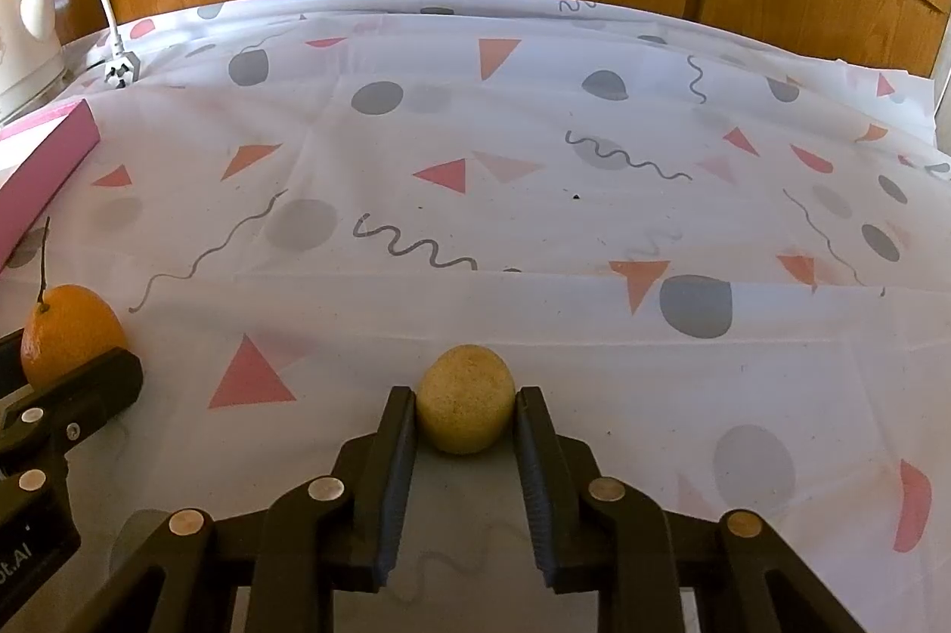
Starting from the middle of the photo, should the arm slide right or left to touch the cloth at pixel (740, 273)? right
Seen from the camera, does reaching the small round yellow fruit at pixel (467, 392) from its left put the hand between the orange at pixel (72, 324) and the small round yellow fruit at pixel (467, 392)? yes
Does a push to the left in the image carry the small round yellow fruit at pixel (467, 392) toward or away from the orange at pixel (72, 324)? toward
